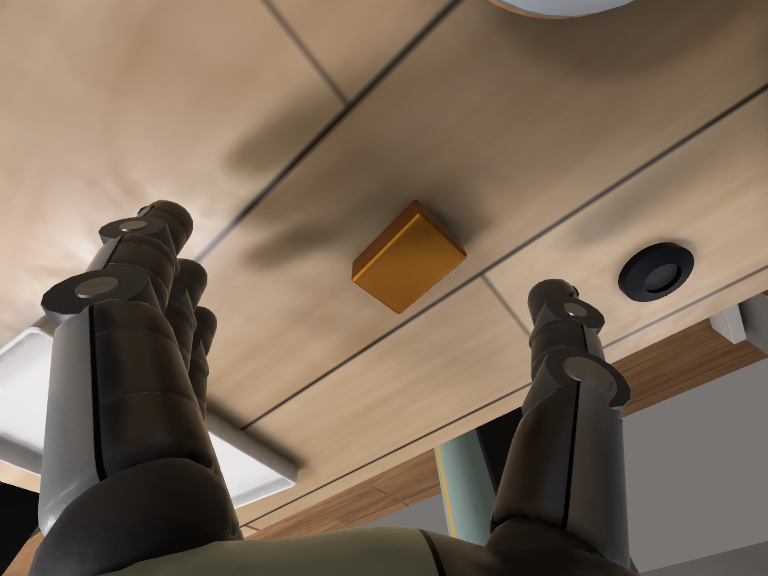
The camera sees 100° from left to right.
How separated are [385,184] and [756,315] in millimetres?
1543

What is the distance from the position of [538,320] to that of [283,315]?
5.05 inches

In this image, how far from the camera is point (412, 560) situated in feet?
0.10

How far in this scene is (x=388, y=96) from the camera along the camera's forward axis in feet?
0.41

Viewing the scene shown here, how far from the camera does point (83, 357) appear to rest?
5.1 centimetres

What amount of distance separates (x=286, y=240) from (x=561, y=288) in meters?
0.12

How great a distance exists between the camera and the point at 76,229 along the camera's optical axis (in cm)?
14.8

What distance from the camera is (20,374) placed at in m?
0.19

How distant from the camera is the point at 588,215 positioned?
15.5 cm

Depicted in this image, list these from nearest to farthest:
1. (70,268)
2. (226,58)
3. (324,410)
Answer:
(226,58) < (70,268) < (324,410)

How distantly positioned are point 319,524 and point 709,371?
7.332 feet

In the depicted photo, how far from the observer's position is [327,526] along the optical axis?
2.08 m

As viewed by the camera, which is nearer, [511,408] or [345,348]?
[345,348]

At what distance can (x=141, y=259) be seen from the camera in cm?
8.0

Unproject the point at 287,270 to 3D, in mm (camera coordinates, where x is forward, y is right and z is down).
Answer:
(165, -49, -9)

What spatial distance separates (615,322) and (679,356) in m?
1.57

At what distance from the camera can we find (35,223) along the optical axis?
0.15m

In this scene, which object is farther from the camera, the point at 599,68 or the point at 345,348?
the point at 345,348

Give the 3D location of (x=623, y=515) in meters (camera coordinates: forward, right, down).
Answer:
(0.061, 0.045, 0.043)

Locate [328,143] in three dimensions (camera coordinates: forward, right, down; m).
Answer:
(0.133, -0.023, -0.059)

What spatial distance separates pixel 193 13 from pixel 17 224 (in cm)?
12.5

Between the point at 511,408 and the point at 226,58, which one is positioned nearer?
the point at 226,58

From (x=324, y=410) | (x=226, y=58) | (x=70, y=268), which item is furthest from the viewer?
(x=324, y=410)
